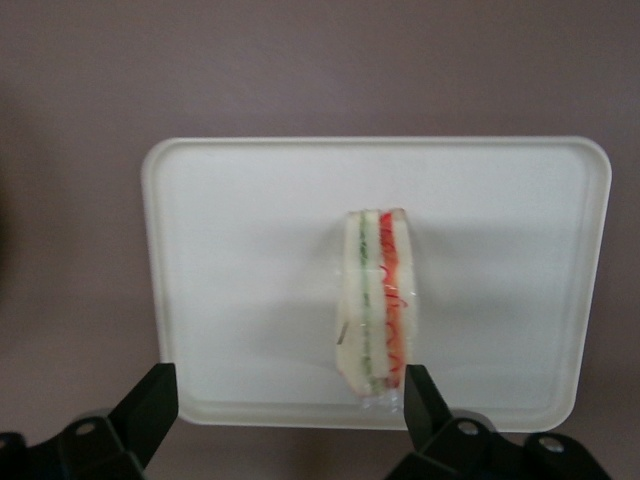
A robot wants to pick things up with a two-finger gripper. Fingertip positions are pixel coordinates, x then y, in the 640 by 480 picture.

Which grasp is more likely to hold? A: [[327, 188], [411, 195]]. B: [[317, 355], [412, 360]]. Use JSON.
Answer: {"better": "B", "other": "misses"}

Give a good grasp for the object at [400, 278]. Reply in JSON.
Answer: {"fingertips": [[315, 346], [436, 337]]}

